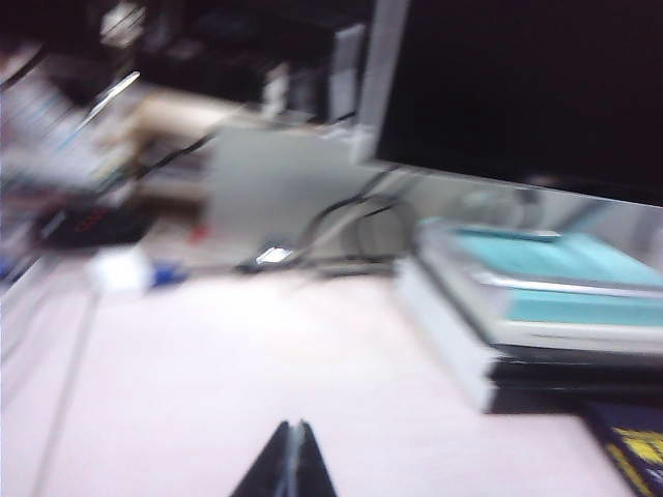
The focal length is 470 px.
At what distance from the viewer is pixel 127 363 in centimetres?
34.7

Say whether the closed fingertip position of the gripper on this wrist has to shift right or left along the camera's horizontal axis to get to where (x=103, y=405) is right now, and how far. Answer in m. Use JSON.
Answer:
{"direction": "left", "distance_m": 0.146}

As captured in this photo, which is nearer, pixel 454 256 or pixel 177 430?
pixel 177 430

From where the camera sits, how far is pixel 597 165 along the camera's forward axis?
43.5cm

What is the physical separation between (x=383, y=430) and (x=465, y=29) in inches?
11.83

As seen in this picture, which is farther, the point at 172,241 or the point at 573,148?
the point at 172,241

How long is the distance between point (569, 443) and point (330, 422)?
205 mm

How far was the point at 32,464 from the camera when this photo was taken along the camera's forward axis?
0.260 m

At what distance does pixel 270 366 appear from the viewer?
1.261 feet

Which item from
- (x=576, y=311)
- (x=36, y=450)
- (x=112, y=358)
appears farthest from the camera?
(x=576, y=311)

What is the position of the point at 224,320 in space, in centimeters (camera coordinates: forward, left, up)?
(42.5, 10.5, -6.4)

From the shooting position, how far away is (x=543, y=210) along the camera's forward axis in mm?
628

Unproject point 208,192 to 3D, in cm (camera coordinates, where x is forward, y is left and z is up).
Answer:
(53.2, 14.9, 6.5)

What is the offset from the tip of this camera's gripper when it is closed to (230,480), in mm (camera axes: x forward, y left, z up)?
(187, 56, -100)

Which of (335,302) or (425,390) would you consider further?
(335,302)

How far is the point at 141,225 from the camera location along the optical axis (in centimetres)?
52.8

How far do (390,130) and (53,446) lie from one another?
309 mm

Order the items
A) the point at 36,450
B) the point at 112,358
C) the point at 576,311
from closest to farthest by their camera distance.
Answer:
the point at 36,450, the point at 112,358, the point at 576,311

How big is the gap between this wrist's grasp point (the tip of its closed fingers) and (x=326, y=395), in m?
0.285

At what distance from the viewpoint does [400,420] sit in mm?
364

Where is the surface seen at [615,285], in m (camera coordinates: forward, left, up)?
(0.463, -0.270, -0.035)

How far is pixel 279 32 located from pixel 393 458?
0.610 m

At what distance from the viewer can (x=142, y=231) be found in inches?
20.81

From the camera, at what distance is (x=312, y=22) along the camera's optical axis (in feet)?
2.296

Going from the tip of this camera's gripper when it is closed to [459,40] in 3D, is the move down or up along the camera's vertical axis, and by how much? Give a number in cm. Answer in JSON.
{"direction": "up", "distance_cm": 19.1}

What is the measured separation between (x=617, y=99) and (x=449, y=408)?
30.1 centimetres

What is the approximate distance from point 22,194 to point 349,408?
0.417 meters
